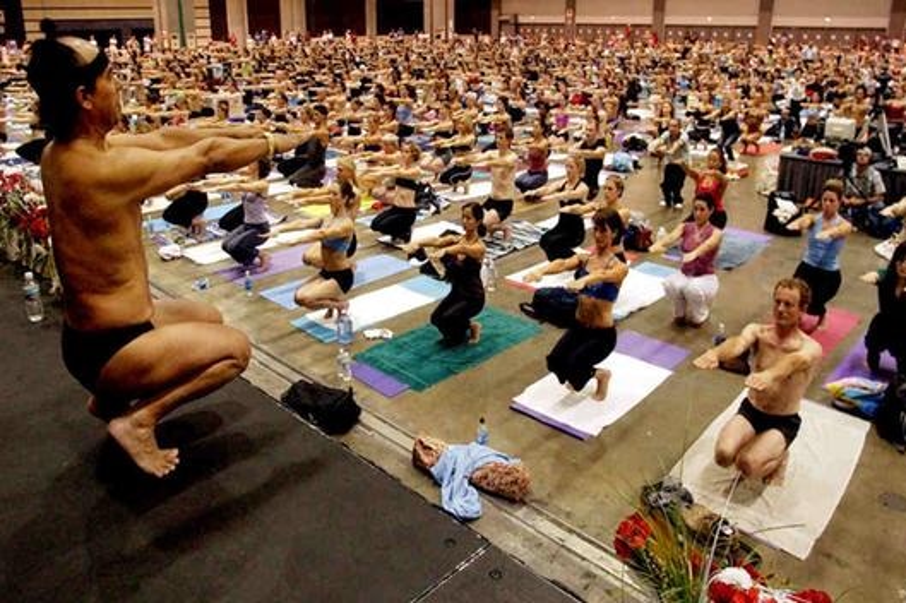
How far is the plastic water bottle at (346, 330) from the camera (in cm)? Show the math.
Edge pixels: (344, 310), (345, 346)
Actual size ≈ 28.3 cm
Size in the image = √((345 − 344)² + (346 − 310)²) = 36 px
Focal length ≈ 740 px
Distance from the camera = focal length × actual size / size in the image = 740 × 28.3 / 36 = 581.7 cm
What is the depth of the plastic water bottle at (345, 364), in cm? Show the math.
Edge pixels: (344, 346), (346, 386)
Actual size ≈ 28.0 cm
Size in the image = √((346 − 344)² + (386 − 346)²) = 40 px
Distance from the camera = focal length × actual size / size in the image = 740 × 28.0 / 40 = 518.0 cm
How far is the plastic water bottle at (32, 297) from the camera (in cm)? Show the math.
Edge pixels: (29, 271), (36, 323)
Actual size ≈ 40.0 cm
Size in the image = √((36 − 29)² + (323 − 271)²) = 52 px
Distance from the camera = focal length × actual size / size in the image = 740 × 40.0 / 52 = 569.2 cm
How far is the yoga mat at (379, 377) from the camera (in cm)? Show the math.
Edge pixels: (352, 364), (406, 391)
Actual size ≈ 42.3 cm
Size in the image = √((406 − 352)² + (391 − 364)²) = 60 px
Distance from the camera = focal length × actual size / size in the image = 740 × 42.3 / 60 = 521.7 cm
